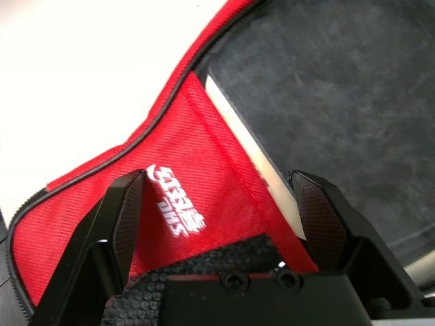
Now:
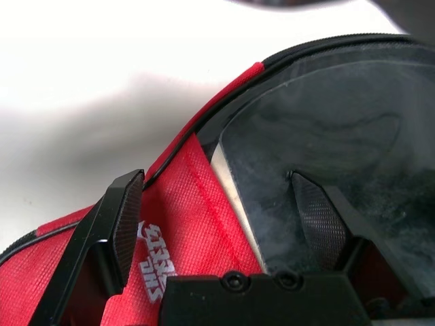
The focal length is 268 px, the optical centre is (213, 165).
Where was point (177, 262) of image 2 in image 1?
[194, 198]
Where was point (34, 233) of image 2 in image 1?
[45, 190]
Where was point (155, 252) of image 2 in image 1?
[170, 192]
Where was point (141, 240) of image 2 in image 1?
[154, 182]
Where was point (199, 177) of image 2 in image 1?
[203, 116]
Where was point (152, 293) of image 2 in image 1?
[174, 228]
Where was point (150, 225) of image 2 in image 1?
[161, 168]
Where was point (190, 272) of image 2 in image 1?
[208, 205]
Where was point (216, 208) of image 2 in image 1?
[224, 145]
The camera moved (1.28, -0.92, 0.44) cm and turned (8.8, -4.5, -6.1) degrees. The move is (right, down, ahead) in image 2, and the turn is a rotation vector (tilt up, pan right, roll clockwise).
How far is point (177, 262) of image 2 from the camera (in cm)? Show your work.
Same point in image 1: (194, 198)
Lens distortion: small
Corrected for the turn = (194, 198) rotated by (-8.8, 4.5, 6.1) degrees = (209, 240)
Shift in x = 209 - 177 = 32 px
Pixels from centre = 209 - 213 = -4 px
Depth = (focal length * move right - pixels from centre * move ahead) / shift = (268 * 1.28 - (-4) * 0.44) / 32 = (343.04 - (-1.76)) / 32 = 344.8 / 32 = 10.8 cm
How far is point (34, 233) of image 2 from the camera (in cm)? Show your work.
Same point in image 1: (45, 190)
Lens distortion: small
Corrected for the turn = (45, 190) rotated by (-8.8, 4.5, 6.1) degrees = (66, 214)
Shift in x = 66 - 34 = 32 px
Pixels from centre = 66 - 213 = -147 px
Depth = (focal length * move right - pixels from centre * move ahead) / shift = (268 * 1.28 - (-147) * 0.44) / 32 = (343.04 - (-64.68)) / 32 = 407.72 / 32 = 12.7 cm
